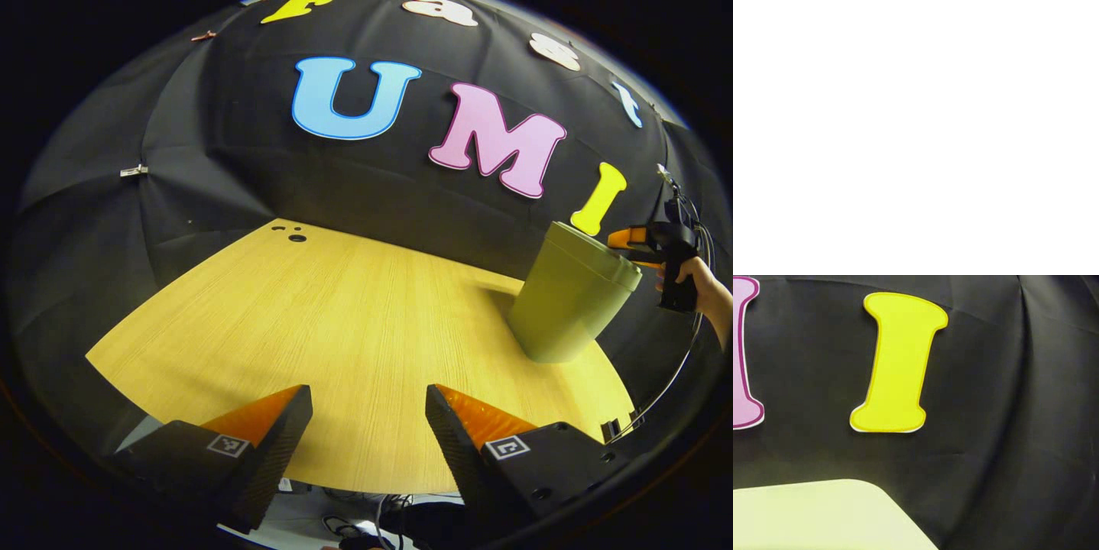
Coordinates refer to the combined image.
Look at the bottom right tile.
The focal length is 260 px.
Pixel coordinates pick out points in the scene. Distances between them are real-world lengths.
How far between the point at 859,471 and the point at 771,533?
1.139 ft

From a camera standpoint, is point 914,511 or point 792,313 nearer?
point 792,313

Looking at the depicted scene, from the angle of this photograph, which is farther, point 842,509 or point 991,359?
point 991,359

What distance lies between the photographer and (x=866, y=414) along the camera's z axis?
457 mm

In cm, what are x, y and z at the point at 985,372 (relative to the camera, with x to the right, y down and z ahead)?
(16.8, -10.7, 55.9)

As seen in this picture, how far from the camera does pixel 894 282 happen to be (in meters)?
0.403

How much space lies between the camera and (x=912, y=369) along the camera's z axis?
1.529 ft

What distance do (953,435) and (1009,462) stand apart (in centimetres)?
19.1

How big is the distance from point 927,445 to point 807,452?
26.2 cm

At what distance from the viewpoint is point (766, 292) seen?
0.307 meters

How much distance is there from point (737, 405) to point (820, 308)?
234 millimetres

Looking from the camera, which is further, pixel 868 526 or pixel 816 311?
pixel 816 311

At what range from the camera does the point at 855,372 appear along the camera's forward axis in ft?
1.379

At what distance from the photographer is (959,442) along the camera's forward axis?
596 mm

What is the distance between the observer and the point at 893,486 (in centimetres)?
56.6

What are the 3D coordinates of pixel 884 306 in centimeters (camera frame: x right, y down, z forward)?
(-3.2, -20.8, 40.0)

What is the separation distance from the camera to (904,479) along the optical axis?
1.863 ft
